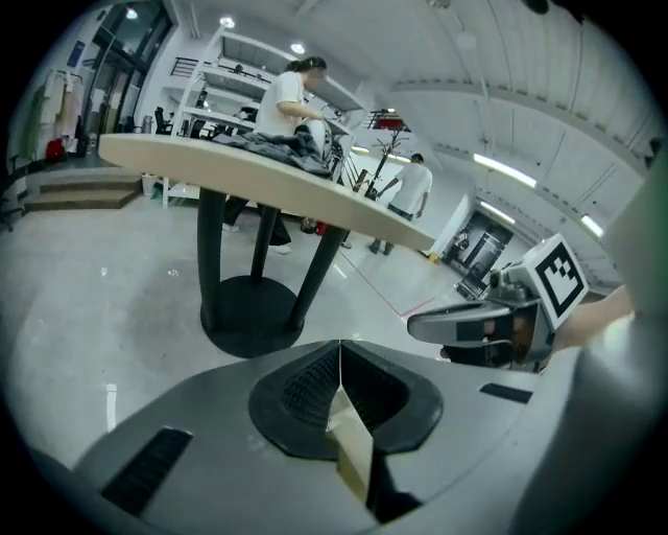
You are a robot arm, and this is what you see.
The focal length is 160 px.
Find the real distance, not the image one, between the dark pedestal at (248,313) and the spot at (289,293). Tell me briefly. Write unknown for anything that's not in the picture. Around 0.316 m.
